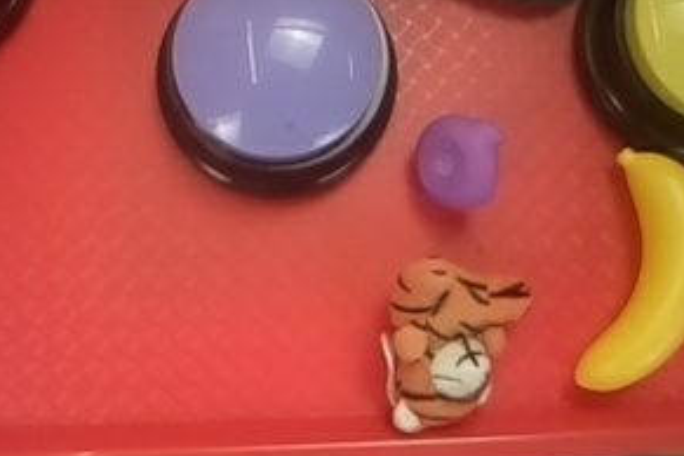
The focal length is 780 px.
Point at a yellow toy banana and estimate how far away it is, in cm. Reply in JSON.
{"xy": [654, 271], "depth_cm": 27.5}
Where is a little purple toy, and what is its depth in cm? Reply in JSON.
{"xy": [461, 163], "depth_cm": 26.4}
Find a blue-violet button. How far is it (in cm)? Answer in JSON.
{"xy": [276, 59], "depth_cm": 25.7}
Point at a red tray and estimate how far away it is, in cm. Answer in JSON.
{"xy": [45, 320], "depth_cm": 29.0}
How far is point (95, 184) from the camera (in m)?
0.292
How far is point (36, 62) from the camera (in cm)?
29.4
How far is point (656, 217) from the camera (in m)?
0.276
